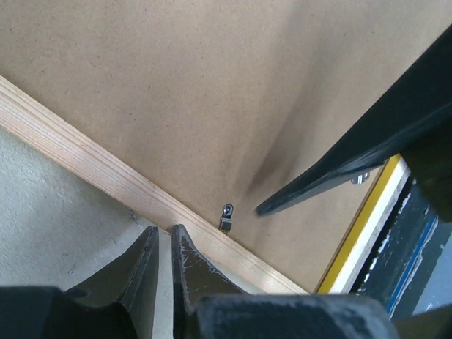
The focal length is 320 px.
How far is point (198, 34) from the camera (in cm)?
15.3
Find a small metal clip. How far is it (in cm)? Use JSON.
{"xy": [228, 209], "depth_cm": 17.7}
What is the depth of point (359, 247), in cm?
24.0
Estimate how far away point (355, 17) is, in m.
0.203
